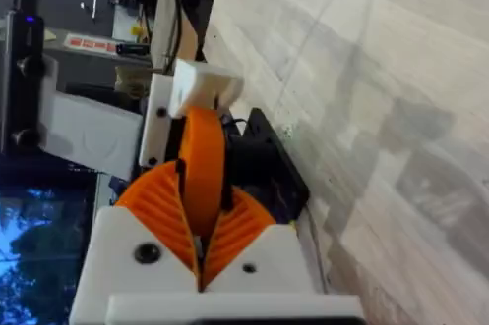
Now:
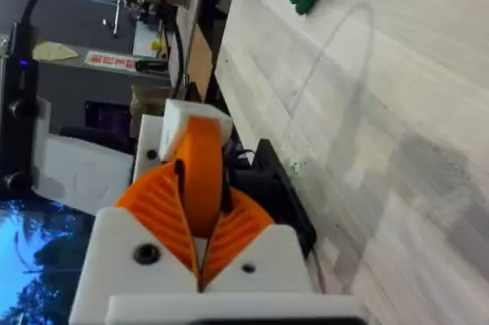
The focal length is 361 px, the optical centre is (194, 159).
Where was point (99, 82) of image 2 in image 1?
[78, 66]
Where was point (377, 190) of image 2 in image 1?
[370, 143]
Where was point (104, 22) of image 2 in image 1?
[82, 5]
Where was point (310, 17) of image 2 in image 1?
out of view
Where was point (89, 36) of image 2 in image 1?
[67, 20]
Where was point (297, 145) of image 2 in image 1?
[290, 110]
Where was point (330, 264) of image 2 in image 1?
[321, 217]
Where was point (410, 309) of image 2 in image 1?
[402, 246]
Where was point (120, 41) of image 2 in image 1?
[99, 25]
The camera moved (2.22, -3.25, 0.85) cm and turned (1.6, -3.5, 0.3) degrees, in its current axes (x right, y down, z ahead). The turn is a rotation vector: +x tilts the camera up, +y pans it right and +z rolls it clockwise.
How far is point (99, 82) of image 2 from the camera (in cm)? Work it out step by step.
Same point in image 1: (78, 66)
Lens distortion: small
With the camera's turn undone = (78, 66) rotated by (-1.6, 3.5, -0.3) degrees = (102, 79)
Parallax in x = 102 - 99 = 3 px, too small to triangulate
Depth ≈ 315.2 cm
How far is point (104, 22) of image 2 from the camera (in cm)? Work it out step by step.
Same point in image 1: (82, 5)
Lens distortion: small
With the camera's turn undone = (82, 5) rotated by (-1.6, 3.5, -0.3) degrees = (106, 20)
Parallax in x = 106 - 104 = 2 px, too small to triangulate
Depth ≈ 631.9 cm
